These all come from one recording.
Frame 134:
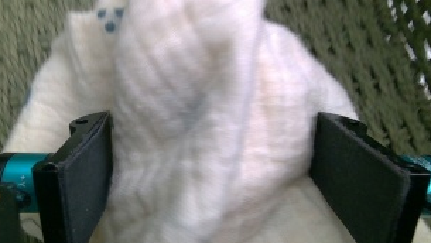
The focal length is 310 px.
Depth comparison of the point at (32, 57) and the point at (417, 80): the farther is the point at (417, 80).
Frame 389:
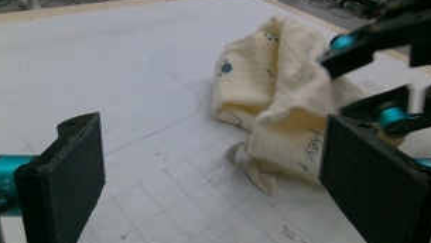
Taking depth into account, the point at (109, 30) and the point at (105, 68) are 9 centimetres apart.
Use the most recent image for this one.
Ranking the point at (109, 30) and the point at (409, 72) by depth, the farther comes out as the point at (409, 72).
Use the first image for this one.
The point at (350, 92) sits 15 centimetres from the camera.
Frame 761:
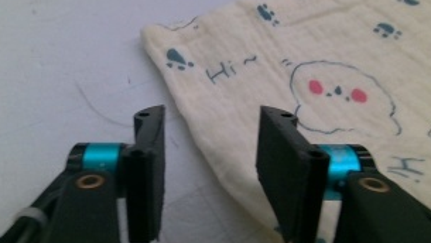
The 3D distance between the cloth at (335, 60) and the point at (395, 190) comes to 12 centimetres.
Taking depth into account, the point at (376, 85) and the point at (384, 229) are 13 centimetres apart.
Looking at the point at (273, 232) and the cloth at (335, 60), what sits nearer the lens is the point at (273, 232).
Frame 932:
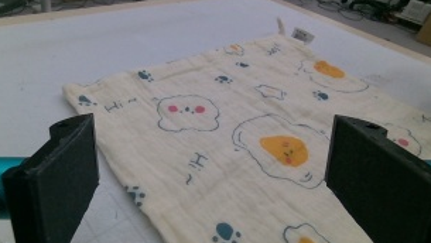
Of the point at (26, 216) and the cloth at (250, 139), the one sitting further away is the cloth at (250, 139).
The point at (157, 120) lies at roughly 24 centimetres from the camera.
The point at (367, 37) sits 53 centimetres from the camera.
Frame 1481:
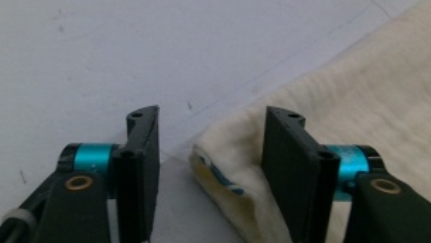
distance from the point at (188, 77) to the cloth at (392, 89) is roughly 8 centimetres
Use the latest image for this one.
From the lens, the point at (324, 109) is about 11 centimetres away.
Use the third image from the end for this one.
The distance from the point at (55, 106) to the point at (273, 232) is 10 centimetres.
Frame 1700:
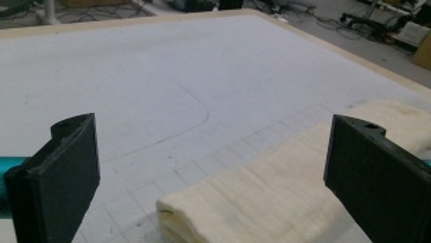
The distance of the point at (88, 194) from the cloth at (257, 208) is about 11 centimetres.
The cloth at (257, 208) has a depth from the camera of 18 centimetres.
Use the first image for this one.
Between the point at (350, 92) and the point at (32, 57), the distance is 14 centimetres.
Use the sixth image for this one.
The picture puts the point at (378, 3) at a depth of 385 centimetres.
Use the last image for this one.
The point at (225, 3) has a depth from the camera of 144 centimetres.
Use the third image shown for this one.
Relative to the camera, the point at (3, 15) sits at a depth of 15 centimetres.
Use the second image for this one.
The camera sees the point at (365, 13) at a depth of 328 centimetres.
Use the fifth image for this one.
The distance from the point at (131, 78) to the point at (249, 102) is 5 centimetres.
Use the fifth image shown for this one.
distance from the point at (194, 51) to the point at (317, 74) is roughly 5 centimetres
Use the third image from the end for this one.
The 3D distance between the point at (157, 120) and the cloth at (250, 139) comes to 7 centimetres.
